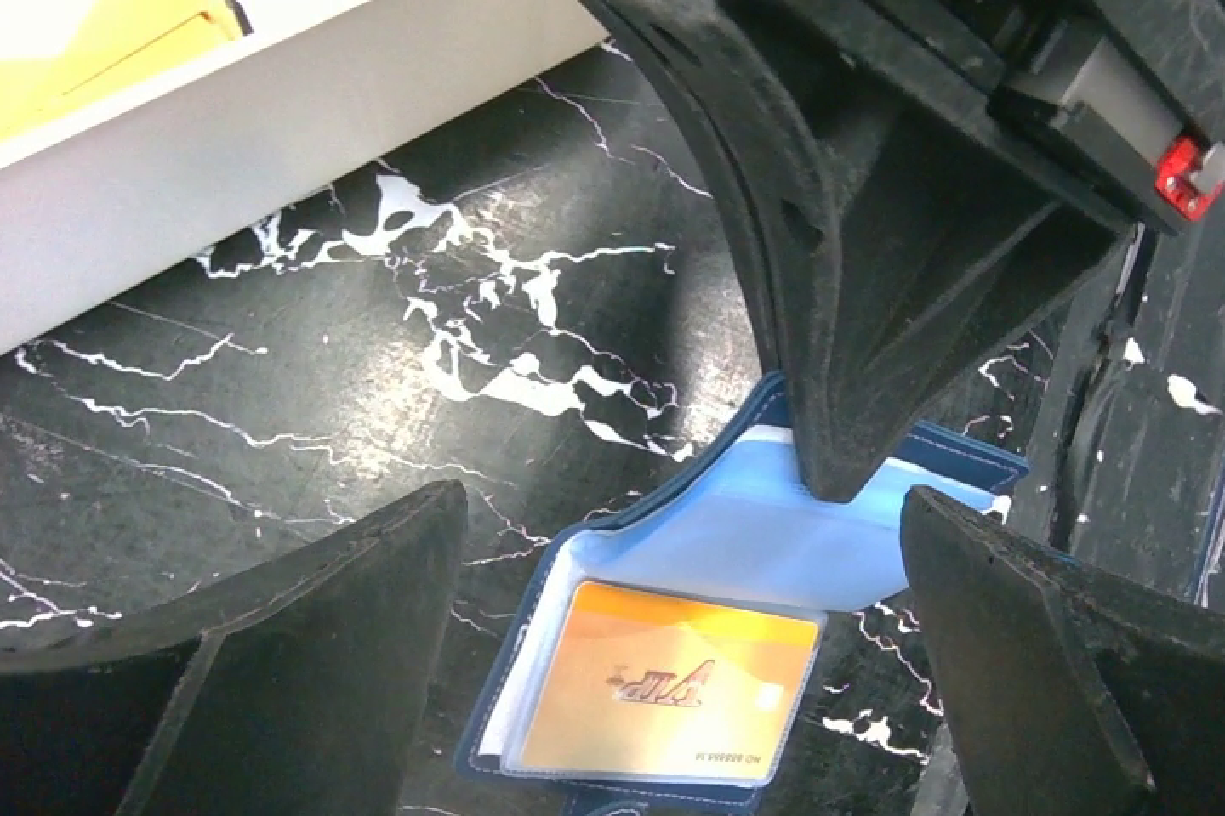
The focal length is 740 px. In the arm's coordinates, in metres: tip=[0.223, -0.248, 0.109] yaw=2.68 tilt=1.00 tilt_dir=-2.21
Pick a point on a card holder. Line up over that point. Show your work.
Card holder: at (727, 539)
Where the gripper would land: (662, 501)
Offset right in the picture ≈ 0.017 m
Offset up in the picture ≈ -0.009 m
Picture right, in the arm's axes = (cos(yaw), sin(yaw)) = (cos(2.68), sin(2.68)) = (-0.895, 0.445)
Picture up, in the arm's axes = (-sin(yaw), cos(yaw)) = (-0.445, -0.895)
Move = offset right × picture right + offset up × picture up = 0.017 × (-0.895, 0.445) + (-0.009) × (-0.445, -0.895) = (-0.011, 0.016) m
Goal = tip + move = (0.223, -0.248) + (-0.011, 0.016) = (0.212, -0.232) m
Distance to move = √((-0.011)² + 0.016²) = 0.019 m
Lined up before moving (within 0.02 m)? 0.019 < 0.02, so yes
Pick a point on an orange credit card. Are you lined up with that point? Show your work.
Orange credit card: at (676, 672)
Where the gripper would land: (662, 501)
Offset right in the picture ≈ 0.014 m
Offset up in the picture ≈ -0.049 m
Picture right, in the arm's axes = (cos(yaw), sin(yaw)) = (cos(2.68), sin(2.68)) = (-0.895, 0.445)
Picture up, in the arm's axes = (-sin(yaw), cos(yaw)) = (-0.445, -0.895)
Move = offset right × picture right + offset up × picture up = 0.014 × (-0.895, 0.445) + (-0.049) × (-0.445, -0.895) = (0.009, 0.050) m
Goal = tip + move = (0.223, -0.248) + (0.009, 0.050) = (0.232, -0.198) m
Distance to move = √(0.009² + 0.050²) = 0.051 m
Lined up (within 0.02 m)? 0.051 ≥ 0.02, so no
